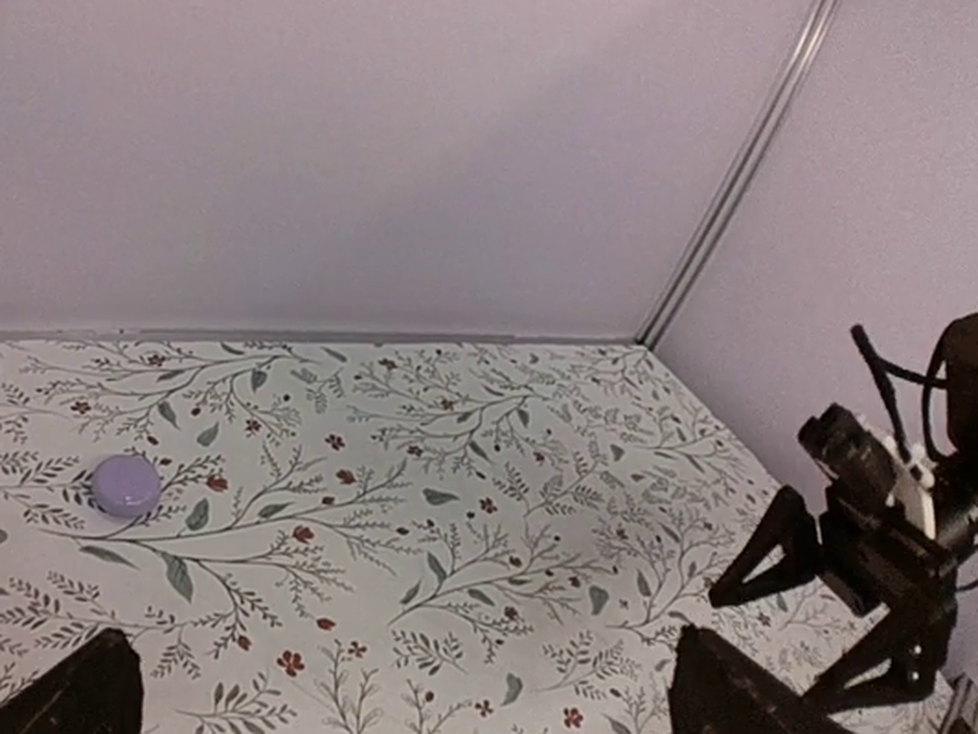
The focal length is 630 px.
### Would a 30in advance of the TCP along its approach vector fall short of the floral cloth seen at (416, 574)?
no

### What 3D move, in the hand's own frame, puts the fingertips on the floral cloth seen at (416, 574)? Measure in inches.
right 0.3, down 9.7 and forward 10.4

